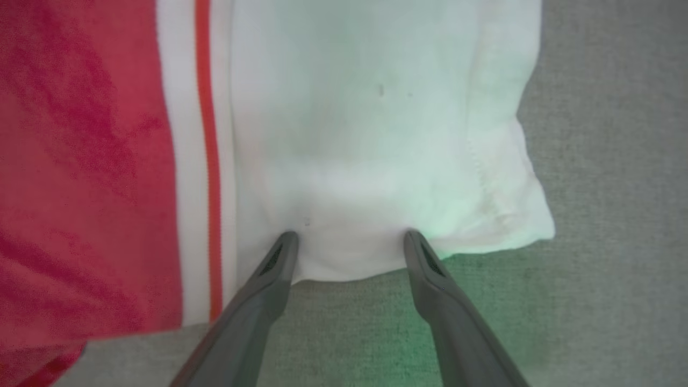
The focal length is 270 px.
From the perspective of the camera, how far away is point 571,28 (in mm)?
100

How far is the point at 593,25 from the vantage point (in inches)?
3.98

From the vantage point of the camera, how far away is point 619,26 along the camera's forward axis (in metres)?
0.103

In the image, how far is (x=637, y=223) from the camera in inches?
3.89

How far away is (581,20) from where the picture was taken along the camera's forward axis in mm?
100

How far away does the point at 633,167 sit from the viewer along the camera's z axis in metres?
0.100
